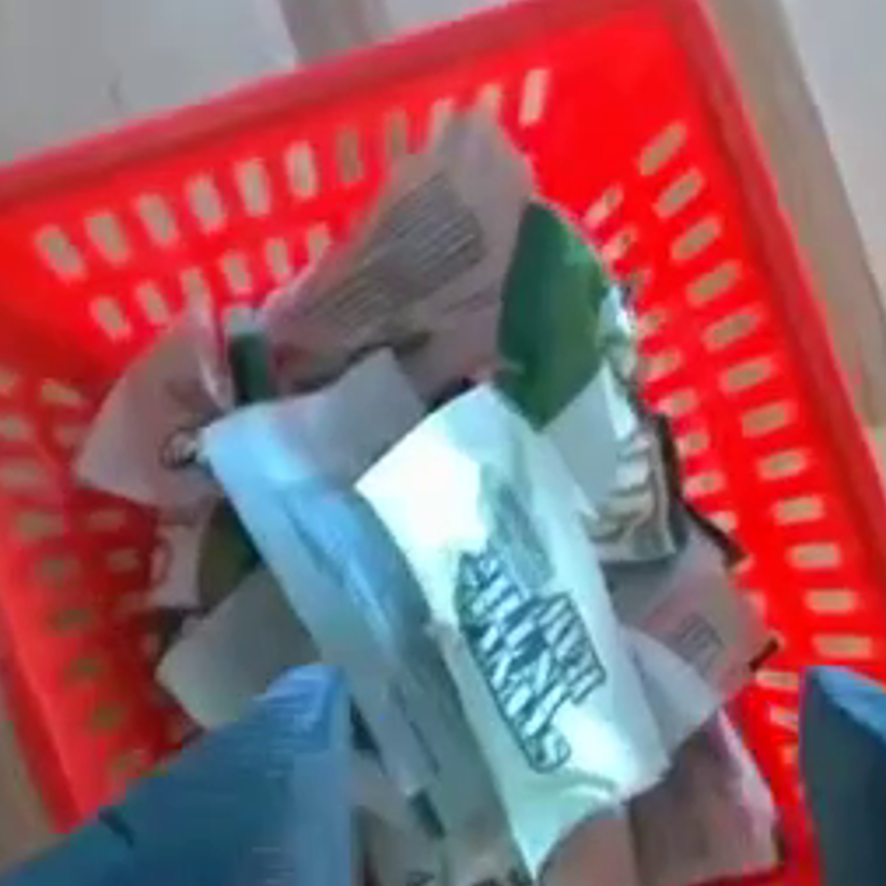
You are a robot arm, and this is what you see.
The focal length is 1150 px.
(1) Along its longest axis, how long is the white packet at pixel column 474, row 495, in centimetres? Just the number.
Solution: 5.9
